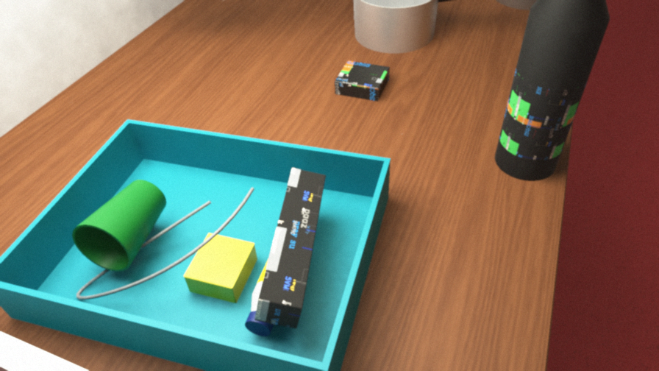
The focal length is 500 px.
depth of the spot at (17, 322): 59 cm
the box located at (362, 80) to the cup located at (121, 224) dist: 48 cm
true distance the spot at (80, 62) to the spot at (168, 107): 24 cm
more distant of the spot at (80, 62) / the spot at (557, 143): the spot at (80, 62)
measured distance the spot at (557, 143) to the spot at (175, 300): 54 cm
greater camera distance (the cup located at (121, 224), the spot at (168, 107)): the spot at (168, 107)
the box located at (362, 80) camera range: 88 cm
